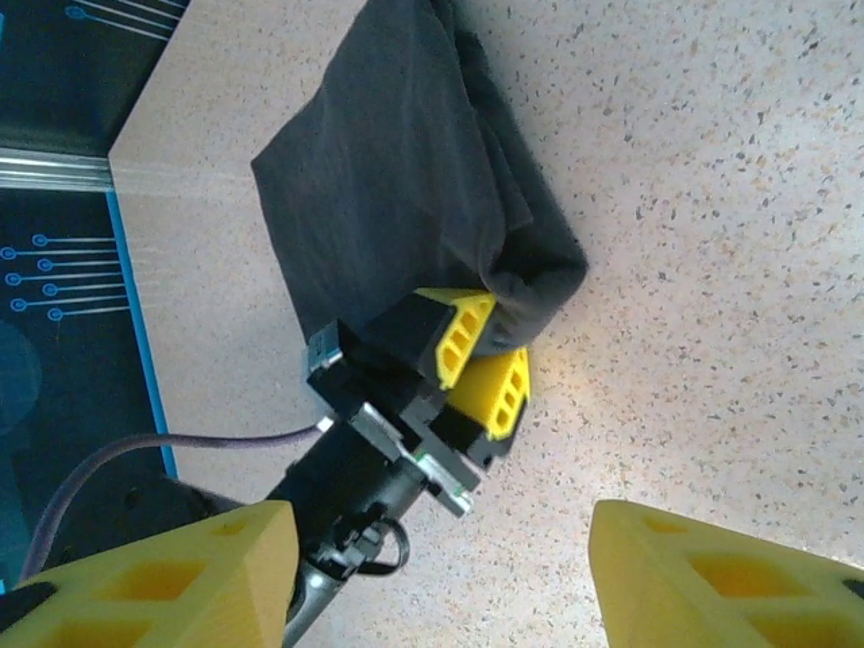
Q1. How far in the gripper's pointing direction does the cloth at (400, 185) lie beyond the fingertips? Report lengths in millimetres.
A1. Close to 257 mm.

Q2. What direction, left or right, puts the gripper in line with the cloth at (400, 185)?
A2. Pretty sure it's left.

